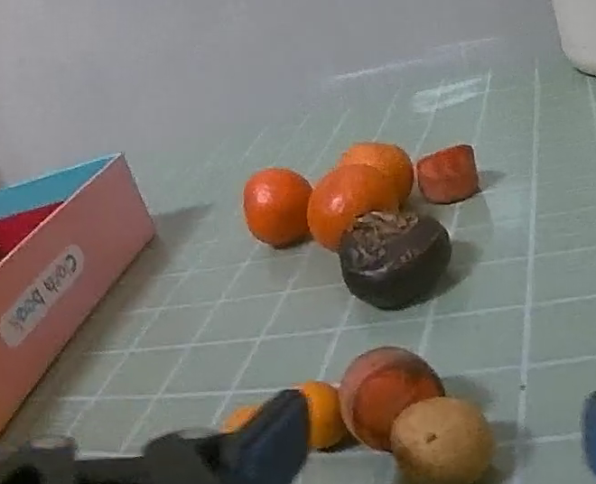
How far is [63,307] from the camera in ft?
1.116

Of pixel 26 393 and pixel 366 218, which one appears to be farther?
pixel 26 393

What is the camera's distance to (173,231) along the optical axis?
0.428 m

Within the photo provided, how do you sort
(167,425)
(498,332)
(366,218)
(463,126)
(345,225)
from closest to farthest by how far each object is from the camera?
(498,332)
(167,425)
(366,218)
(345,225)
(463,126)

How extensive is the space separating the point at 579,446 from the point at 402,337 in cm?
8.9

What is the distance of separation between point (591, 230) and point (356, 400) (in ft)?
0.446

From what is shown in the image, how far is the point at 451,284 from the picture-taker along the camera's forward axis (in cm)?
26.0

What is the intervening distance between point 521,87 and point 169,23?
0.364 meters

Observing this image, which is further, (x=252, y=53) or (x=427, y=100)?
(x=252, y=53)

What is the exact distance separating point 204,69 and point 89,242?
33.0cm

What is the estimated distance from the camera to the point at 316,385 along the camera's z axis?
20.7 centimetres

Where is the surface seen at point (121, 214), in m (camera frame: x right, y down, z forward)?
(-0.108, -0.016, 0.401)

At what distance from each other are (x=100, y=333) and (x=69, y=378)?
0.117 feet

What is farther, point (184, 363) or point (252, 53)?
point (252, 53)

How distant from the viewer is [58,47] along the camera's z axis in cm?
70.4

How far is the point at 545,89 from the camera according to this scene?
424 mm

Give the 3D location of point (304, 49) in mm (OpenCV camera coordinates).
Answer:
(2, -176, 604)

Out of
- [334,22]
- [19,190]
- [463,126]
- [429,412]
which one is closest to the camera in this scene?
[429,412]

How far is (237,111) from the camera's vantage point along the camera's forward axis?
2.167 feet

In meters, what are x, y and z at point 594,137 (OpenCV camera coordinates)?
(0.157, -0.057, 0.333)

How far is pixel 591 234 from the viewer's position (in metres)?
0.254

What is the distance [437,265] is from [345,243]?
3.9 cm

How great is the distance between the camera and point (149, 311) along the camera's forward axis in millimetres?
340
